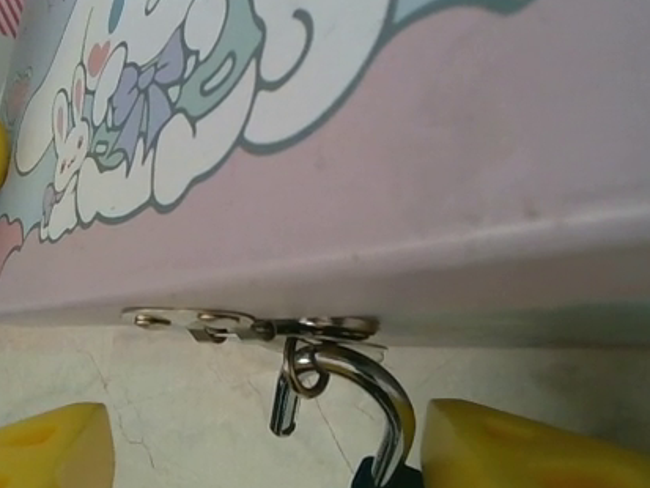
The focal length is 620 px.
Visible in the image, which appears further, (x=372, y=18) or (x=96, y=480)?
(x=96, y=480)

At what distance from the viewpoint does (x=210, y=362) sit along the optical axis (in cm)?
18.5

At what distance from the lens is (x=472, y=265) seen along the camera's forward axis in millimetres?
36

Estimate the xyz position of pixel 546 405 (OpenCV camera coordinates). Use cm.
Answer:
(3.6, 2.6, 10.9)

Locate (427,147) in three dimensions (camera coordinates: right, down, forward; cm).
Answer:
(0.6, -0.6, 3.8)

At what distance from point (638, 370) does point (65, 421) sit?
0.274ft

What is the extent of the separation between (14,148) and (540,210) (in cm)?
12.0

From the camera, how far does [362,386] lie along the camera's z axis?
0.09 m

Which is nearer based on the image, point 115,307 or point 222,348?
point 115,307

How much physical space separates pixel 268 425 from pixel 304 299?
0.375ft

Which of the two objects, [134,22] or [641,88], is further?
[134,22]

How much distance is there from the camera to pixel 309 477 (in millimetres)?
145

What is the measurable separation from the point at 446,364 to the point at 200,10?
0.09 metres

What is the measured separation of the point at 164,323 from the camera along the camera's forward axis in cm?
7.9

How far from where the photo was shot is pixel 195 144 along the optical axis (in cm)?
6.0

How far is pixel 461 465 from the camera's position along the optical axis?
0.263 ft

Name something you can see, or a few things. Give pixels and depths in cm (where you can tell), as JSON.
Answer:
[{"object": "pale blue Cinnamoroll tin", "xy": [419, 55], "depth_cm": 4.0}, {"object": "small silver hasp", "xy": [232, 325]}, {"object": "thin silver shackle", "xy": [380, 389], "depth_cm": 8.5}]

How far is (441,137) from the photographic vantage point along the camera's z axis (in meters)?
0.04
